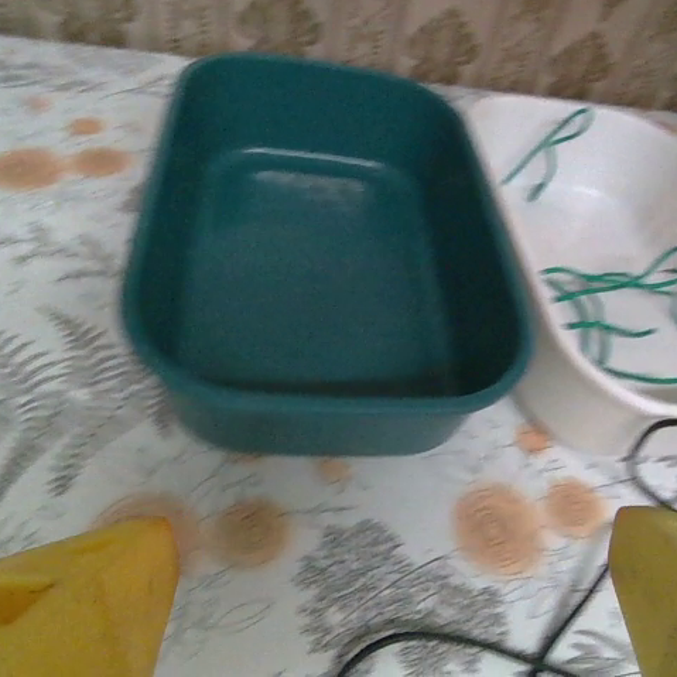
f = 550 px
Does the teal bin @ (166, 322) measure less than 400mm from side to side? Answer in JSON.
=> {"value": true}
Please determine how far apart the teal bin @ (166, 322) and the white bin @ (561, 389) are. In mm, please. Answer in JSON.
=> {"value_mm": 176}
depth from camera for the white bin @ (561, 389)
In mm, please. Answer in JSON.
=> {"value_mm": 243}
